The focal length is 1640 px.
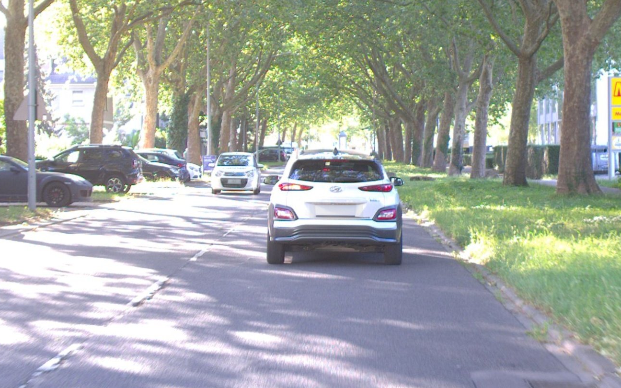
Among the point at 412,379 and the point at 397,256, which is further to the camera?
the point at 397,256

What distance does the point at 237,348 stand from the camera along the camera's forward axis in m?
13.2

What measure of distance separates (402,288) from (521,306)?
2212 mm

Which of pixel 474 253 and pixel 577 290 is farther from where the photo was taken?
pixel 474 253

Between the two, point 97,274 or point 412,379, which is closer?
point 412,379

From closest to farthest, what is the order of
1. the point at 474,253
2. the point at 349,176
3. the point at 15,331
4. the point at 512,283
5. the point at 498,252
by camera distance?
1. the point at 15,331
2. the point at 512,283
3. the point at 349,176
4. the point at 498,252
5. the point at 474,253

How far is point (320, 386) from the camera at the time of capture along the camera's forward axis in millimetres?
11093

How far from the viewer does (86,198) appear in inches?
1649

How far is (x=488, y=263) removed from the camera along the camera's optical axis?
2266 centimetres

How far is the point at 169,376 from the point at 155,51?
225 feet

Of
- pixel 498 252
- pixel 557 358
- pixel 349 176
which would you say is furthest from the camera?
pixel 498 252

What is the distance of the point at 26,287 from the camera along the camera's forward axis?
1861 cm

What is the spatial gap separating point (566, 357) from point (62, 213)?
2375 cm

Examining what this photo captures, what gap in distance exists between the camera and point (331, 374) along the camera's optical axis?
1157cm

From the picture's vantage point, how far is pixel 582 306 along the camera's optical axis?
1479 cm

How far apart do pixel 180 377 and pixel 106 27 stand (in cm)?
5732

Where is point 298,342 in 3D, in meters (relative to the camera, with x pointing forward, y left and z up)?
(13.67, 0.10, -1.23)

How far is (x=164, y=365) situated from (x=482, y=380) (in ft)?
7.64

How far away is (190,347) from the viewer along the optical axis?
13.1m

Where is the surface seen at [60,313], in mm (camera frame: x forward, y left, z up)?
(15698, 2386, -1138)

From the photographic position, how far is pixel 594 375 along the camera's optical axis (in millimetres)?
11960

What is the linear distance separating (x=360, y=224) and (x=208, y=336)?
7.22 metres

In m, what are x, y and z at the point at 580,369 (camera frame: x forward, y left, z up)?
(12.32, -2.03, -1.31)
